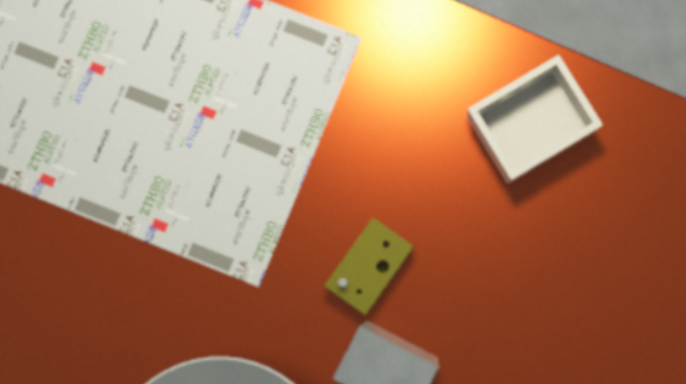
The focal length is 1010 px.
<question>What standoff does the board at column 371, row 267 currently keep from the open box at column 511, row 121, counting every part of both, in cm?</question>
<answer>Approx. 8.7 cm</answer>
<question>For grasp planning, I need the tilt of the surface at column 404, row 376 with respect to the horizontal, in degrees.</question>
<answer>Approx. 0 degrees</answer>
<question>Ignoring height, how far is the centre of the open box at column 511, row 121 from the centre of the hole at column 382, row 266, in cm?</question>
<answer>Approx. 15.9 cm</answer>
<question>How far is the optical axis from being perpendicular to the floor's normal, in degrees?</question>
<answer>Approx. 83 degrees</answer>
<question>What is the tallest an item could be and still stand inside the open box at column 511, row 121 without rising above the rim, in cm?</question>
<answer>Approx. 3.1 cm</answer>
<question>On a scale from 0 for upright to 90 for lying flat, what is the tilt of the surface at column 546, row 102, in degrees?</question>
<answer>Approx. 90 degrees</answer>
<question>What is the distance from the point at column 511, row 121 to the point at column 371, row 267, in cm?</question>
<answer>Approx. 15.6 cm</answer>
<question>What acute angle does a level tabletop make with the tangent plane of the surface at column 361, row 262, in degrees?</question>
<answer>Approx. 0 degrees</answer>
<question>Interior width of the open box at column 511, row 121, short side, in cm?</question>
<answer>Approx. 5.2 cm</answer>
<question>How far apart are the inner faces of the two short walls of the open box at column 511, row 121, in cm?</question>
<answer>Approx. 7.0 cm</answer>
